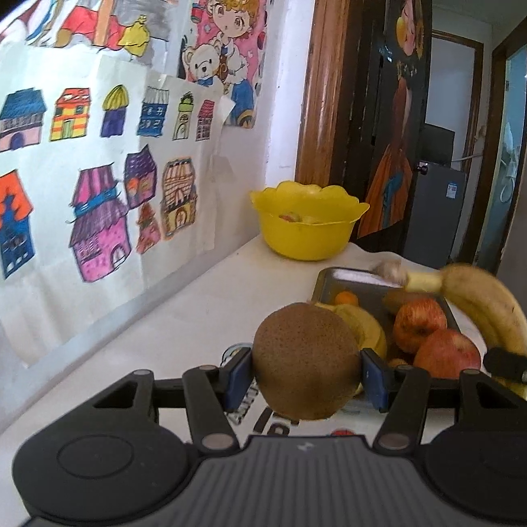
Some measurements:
Pushing the brown kiwi to the metal tray at (336,280) moves it, in depth from the camera, farther
toward the brown kiwi, the camera-relative depth direction for the yellow bowl at (308,239): closer
the on-screen vertical direction for getting the metal tray at (336,280) to the brown kiwi is down
Sliding the brown kiwi over to the yellow bowl at (308,239) would move it in the image in this vertical direction: up.
